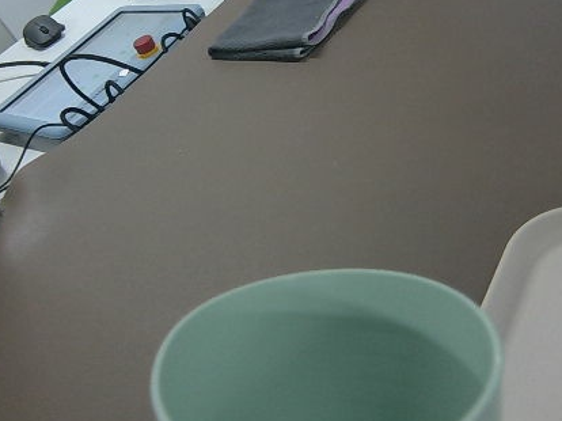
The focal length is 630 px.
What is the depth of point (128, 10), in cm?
104.0
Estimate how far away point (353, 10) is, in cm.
58.6
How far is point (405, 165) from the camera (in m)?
0.39
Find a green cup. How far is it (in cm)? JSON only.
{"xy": [329, 359], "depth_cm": 16.2}
